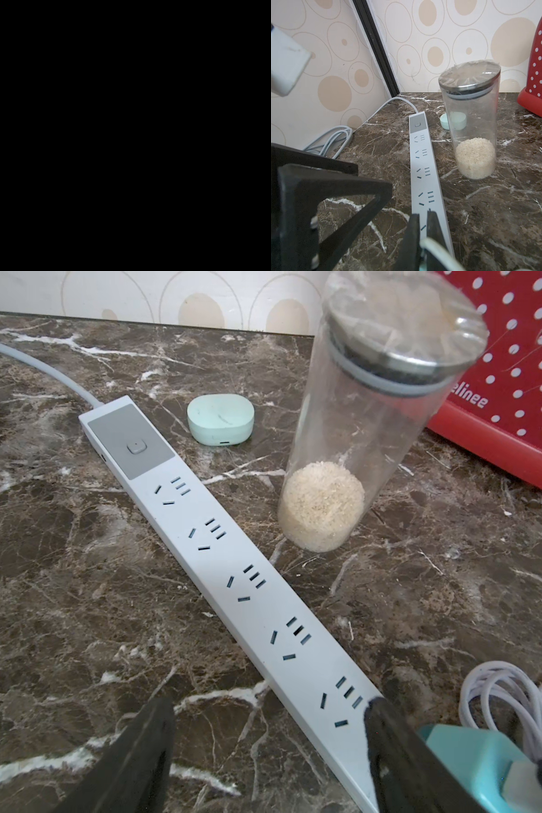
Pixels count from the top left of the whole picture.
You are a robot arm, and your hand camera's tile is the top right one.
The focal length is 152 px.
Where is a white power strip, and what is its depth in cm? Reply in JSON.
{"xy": [421, 168], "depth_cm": 25.1}
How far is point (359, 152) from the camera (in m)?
0.39
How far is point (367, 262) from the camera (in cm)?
20.0
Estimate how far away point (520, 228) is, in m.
0.18
